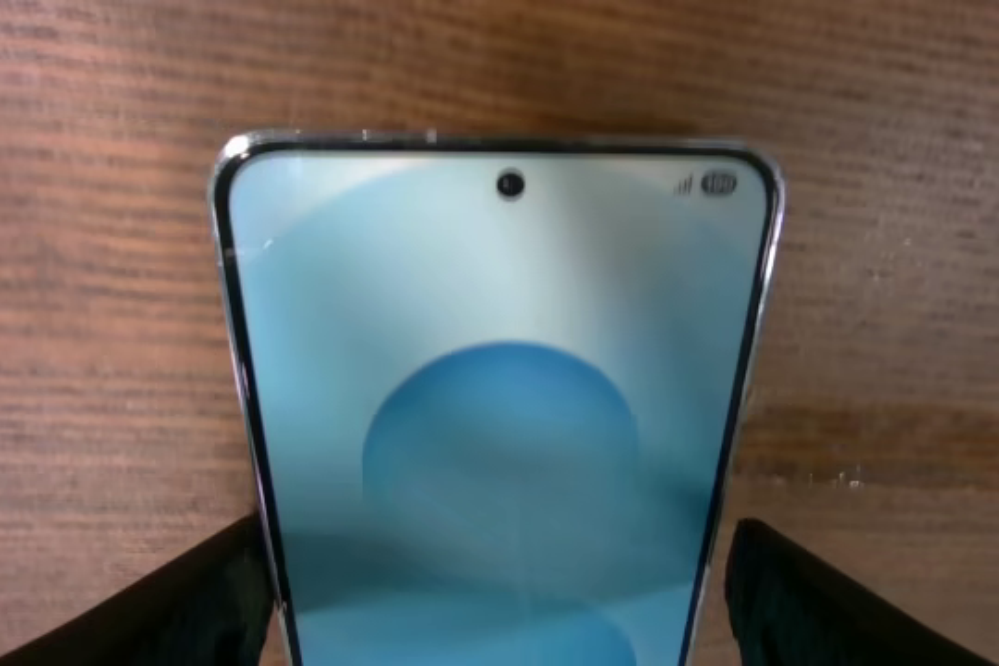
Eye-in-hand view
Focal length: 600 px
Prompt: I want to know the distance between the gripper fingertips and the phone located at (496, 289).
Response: 4.4 cm

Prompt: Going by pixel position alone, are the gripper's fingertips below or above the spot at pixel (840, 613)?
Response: above

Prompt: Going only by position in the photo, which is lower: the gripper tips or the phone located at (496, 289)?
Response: the gripper tips

